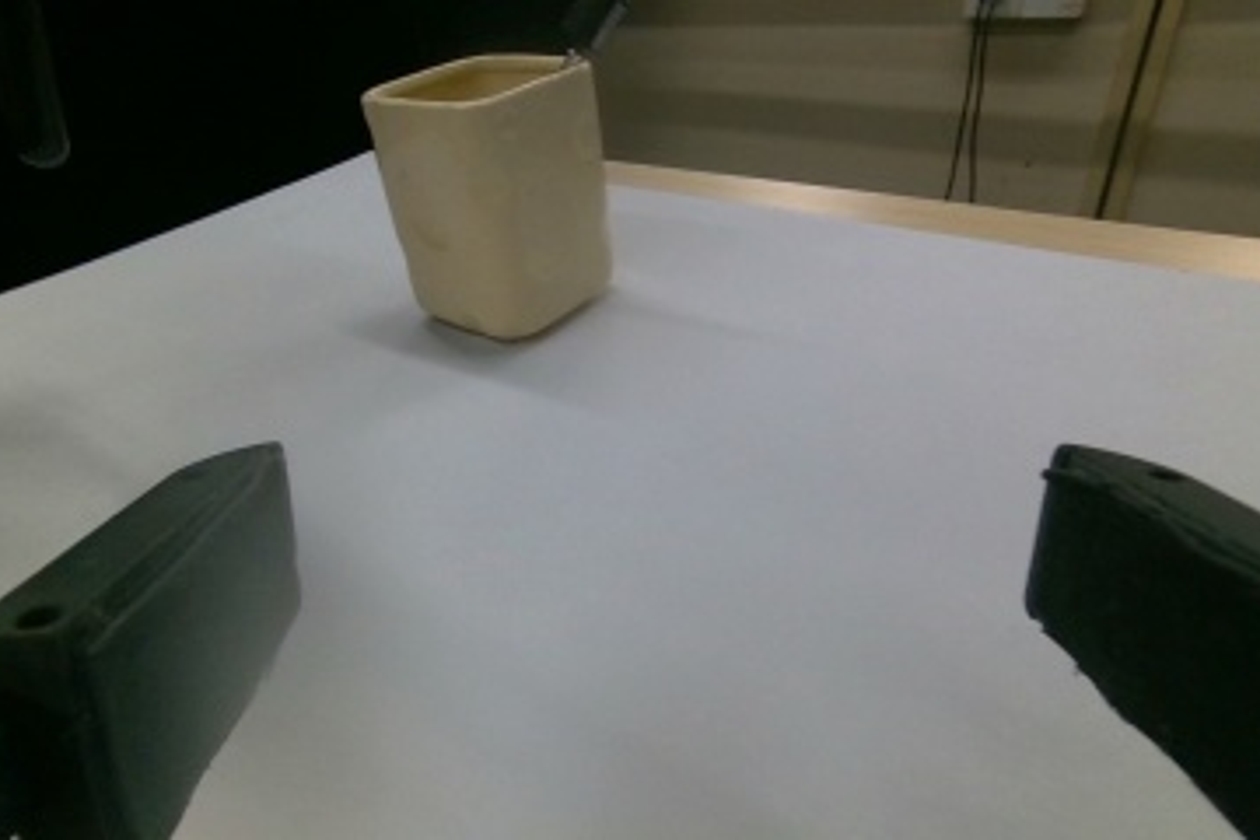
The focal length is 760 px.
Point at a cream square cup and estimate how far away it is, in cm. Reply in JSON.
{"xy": [484, 127], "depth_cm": 29.1}
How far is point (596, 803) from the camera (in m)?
0.173
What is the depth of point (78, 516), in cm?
28.4
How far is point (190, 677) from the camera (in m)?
0.067
